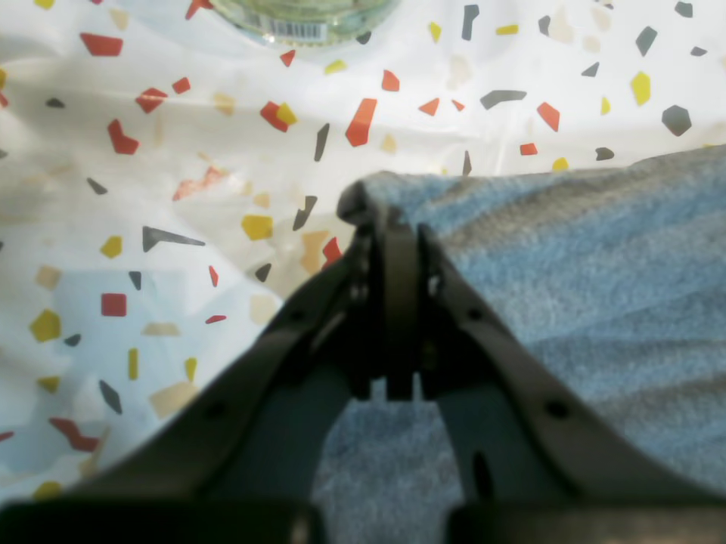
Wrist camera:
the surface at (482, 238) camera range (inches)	6.1
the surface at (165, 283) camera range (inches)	6.9
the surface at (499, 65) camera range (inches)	7.0
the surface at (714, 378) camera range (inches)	6.9
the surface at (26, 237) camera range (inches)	6.6
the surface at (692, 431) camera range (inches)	6.9
